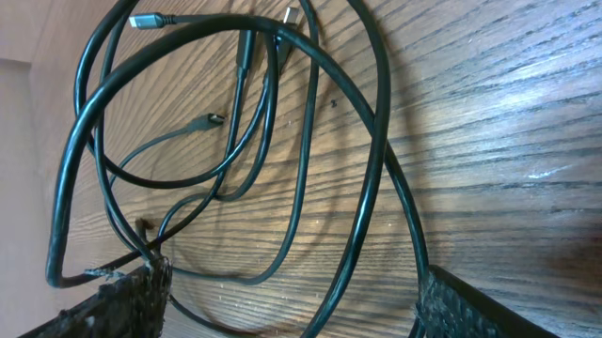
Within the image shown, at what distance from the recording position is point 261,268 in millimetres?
197

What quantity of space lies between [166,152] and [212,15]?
0.125 meters

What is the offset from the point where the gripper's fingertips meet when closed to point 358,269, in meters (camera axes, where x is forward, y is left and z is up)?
(0.053, -0.029, -0.015)

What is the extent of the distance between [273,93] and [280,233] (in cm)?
8.2

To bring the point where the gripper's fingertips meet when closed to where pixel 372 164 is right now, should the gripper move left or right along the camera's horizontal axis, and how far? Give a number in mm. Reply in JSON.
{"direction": "right", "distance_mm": 25}

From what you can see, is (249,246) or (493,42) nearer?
(493,42)

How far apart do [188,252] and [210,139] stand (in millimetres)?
103

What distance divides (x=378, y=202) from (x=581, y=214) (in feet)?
0.223

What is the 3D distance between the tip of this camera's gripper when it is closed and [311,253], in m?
0.073

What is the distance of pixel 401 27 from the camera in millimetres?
126

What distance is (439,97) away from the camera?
0.386ft

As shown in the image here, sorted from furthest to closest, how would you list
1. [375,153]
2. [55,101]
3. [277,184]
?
1. [55,101]
2. [277,184]
3. [375,153]

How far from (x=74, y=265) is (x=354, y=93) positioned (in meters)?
0.642

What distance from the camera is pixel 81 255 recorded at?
507mm

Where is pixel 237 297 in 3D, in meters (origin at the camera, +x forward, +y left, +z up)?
(0.217, 0.044, -0.093)

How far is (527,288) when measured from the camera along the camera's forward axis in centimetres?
10.3

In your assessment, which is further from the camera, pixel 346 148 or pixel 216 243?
pixel 216 243

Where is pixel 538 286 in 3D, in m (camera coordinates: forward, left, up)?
(0.101, -0.080, -0.040)

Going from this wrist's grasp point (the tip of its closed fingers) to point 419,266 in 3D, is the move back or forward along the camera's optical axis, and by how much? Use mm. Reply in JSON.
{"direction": "forward", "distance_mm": 26}

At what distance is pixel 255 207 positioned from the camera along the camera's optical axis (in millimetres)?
196

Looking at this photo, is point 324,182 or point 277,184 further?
point 277,184

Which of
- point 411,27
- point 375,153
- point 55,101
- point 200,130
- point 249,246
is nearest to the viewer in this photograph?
point 375,153

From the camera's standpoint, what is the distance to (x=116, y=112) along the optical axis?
35.1 cm

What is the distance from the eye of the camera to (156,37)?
270mm

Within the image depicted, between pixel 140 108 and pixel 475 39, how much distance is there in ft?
0.969

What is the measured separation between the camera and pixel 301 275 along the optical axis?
0.173 metres

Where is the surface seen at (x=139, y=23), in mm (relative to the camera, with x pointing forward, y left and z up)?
(235, 124, 112)
